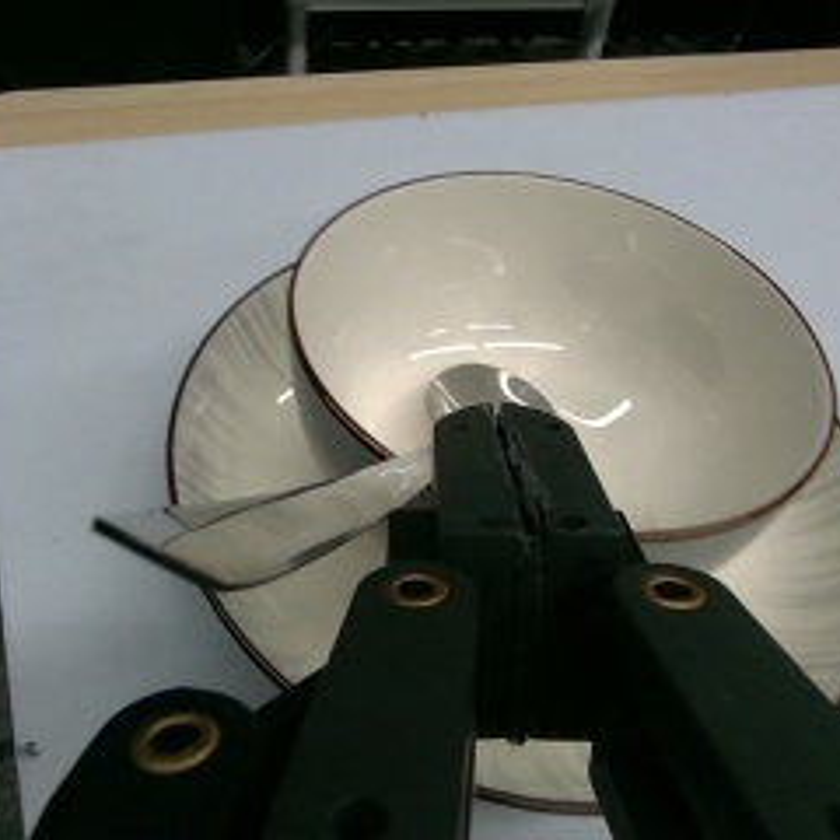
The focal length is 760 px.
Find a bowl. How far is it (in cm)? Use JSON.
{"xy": [537, 274], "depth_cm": 20.7}
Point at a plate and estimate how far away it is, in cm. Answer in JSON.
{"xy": [257, 442], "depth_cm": 20.0}
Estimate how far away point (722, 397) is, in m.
0.18
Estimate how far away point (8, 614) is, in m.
0.18
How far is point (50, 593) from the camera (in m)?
0.19
